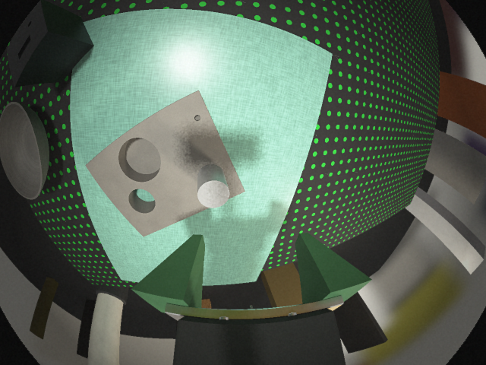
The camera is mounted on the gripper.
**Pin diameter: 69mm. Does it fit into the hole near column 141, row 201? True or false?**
False.

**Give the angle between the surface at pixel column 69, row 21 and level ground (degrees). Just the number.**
90

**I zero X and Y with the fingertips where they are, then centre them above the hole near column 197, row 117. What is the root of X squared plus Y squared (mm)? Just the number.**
84

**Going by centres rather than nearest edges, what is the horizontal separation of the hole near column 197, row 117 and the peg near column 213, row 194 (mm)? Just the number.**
61

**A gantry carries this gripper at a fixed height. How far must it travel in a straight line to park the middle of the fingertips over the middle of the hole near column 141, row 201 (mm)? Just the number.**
105

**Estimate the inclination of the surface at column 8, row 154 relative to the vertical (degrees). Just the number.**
26

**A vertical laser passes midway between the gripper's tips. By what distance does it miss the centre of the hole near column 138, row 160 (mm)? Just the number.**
104

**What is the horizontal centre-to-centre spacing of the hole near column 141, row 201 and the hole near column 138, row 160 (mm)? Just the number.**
49

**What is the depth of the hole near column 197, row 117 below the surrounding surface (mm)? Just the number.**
4

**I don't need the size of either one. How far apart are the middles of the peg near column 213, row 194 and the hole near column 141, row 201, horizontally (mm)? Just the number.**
86

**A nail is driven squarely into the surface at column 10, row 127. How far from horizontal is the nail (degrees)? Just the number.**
31

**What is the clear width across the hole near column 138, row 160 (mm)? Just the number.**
47

